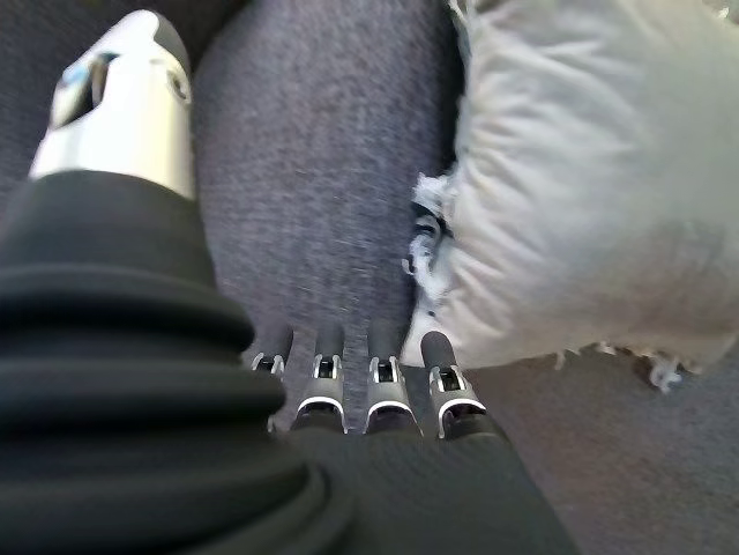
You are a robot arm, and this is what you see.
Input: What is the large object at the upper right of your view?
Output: A pale cushion
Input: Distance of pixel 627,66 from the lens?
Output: 264 mm
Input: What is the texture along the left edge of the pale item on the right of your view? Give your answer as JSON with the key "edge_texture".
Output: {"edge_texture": "frayed and ragged"}
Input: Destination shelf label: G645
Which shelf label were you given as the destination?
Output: G645
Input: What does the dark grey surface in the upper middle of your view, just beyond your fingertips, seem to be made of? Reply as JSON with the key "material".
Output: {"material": "woven fabric"}
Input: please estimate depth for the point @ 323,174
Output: 351 mm
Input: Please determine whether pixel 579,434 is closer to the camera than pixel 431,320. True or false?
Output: False
